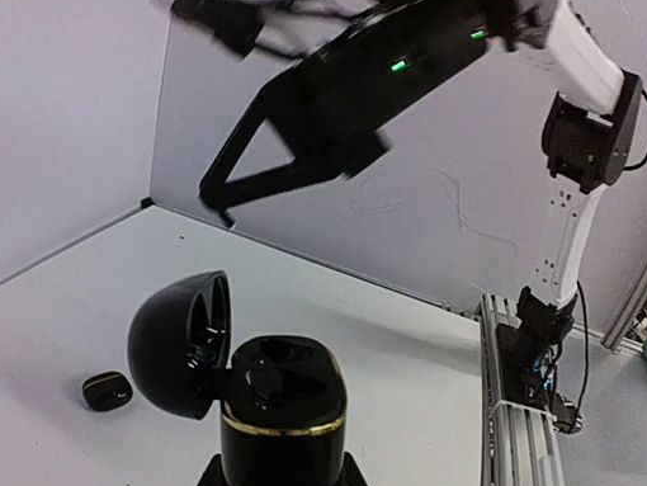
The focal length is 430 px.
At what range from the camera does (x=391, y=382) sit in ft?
1.847

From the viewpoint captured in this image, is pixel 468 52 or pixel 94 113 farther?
pixel 94 113

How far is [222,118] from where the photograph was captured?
2.642 ft

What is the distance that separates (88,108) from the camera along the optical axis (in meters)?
0.626

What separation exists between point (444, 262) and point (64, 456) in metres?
0.703

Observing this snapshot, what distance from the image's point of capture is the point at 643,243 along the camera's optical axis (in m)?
0.695

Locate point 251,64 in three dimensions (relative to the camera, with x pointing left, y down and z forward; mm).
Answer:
(129, -334, 751)

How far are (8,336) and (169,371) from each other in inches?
20.73

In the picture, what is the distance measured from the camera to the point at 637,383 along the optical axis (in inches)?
26.35

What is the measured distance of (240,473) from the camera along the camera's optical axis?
67mm

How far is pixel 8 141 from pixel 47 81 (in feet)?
0.355

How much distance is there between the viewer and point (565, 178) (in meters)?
0.469

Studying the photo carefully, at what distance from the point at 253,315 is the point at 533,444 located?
441mm

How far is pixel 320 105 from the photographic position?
21.9cm

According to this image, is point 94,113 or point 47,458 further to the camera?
point 94,113

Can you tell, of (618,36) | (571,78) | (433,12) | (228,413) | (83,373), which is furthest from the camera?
(618,36)

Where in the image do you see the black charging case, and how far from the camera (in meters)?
(284, 440), 0.063 meters

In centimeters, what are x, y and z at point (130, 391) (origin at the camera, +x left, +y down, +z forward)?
(20.8, 16.2, 41.8)
